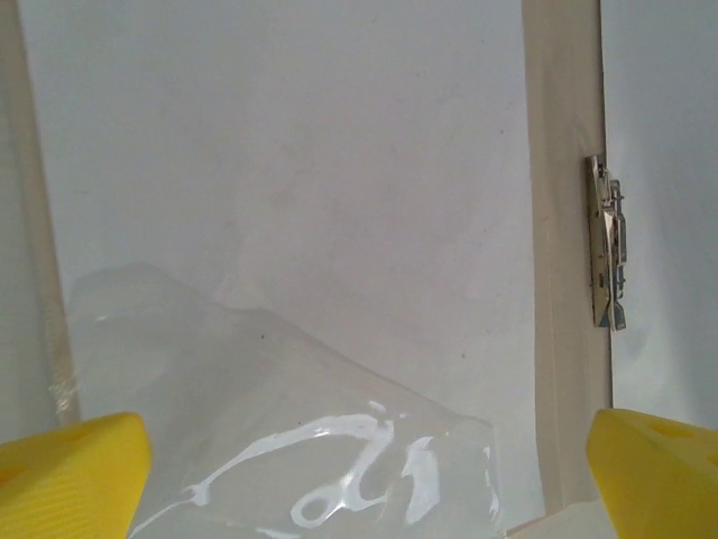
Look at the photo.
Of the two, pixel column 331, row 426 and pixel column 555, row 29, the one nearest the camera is pixel column 331, row 426.
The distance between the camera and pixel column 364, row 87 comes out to 193 mm.
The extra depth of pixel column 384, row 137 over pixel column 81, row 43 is 48 mm.
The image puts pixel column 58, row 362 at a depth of 153 mm.
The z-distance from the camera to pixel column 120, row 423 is 85 mm.
